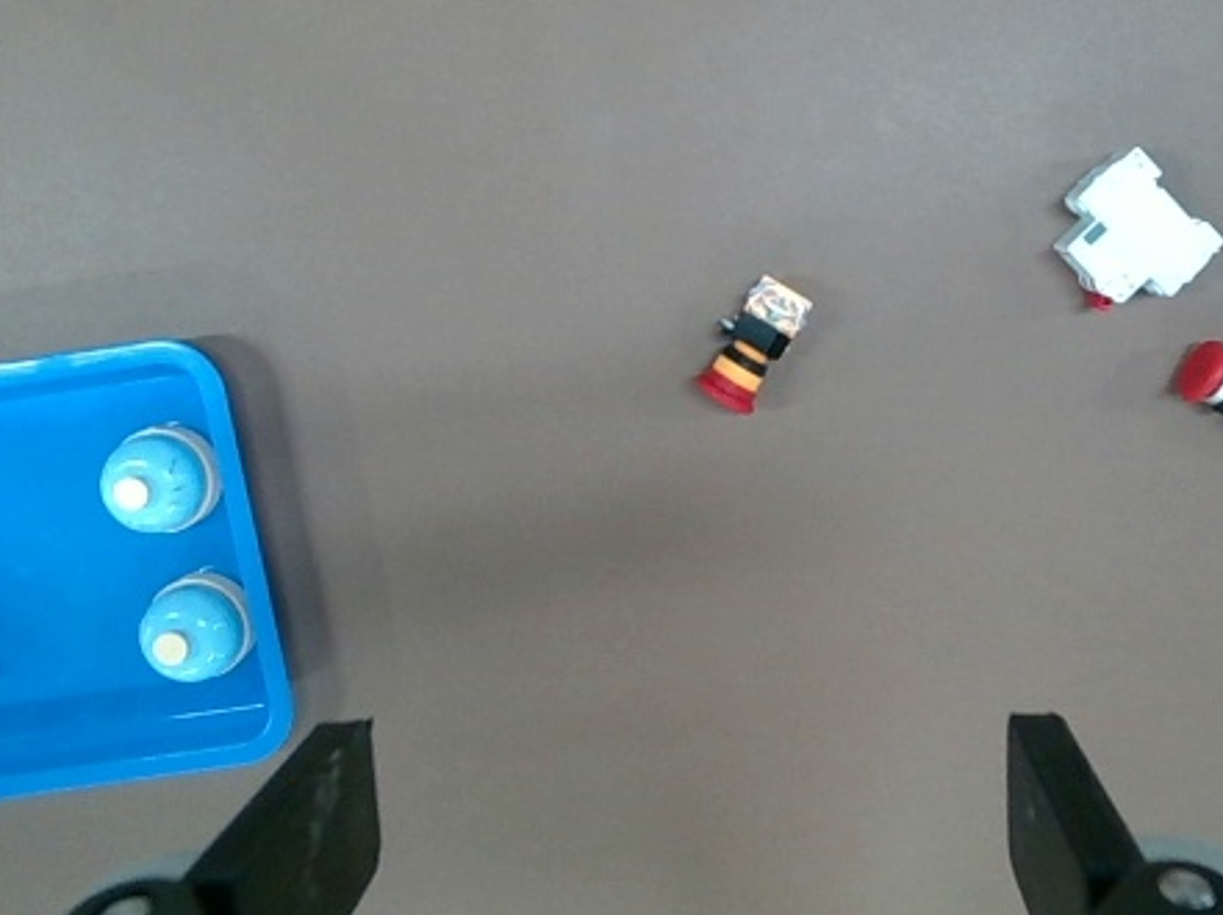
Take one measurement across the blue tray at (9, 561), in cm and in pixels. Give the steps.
Real size ≈ 26.4 cm
Edge pixels: (25, 362), (85, 785)
Size in the image = √((85 - 25)² + (785 - 362)²) = 427 px
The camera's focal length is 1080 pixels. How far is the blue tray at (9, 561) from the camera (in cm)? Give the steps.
Depth = focal length × real size / size in the image = 1080 × 26.4 / 427 = 66.8 cm
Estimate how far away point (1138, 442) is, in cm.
63.9
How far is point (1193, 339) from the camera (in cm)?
63.1
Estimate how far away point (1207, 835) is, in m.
0.67
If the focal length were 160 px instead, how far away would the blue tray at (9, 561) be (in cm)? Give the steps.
Depth = focal length × real size / size in the image = 160 × 26.4 / 427 = 9.9 cm
